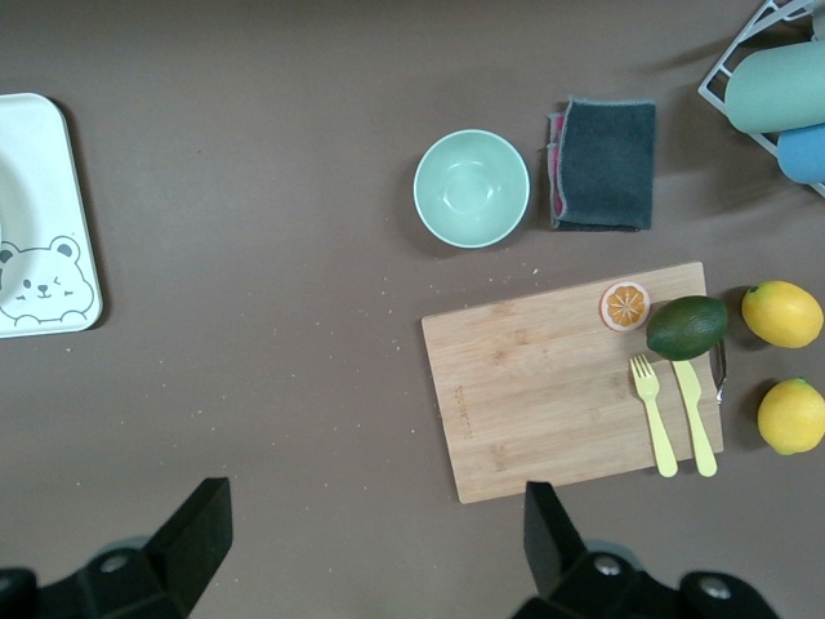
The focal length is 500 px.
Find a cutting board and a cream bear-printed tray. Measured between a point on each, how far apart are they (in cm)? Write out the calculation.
Cutting board: at (539, 405), depth: about 59.5 cm
Cream bear-printed tray: at (49, 289), depth: about 58.9 cm
Offset in the image plane: about 60.0 cm
Depth offset = 59.5 - 58.9 = 0.6 cm
Straight-line distance = sqrt(offset in the image plane^2 + depth offset^2) = sqrt(60.0^2 + 0.6^2) = 60.0 cm
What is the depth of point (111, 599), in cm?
9.4
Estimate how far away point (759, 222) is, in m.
0.572
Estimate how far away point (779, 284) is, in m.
0.547
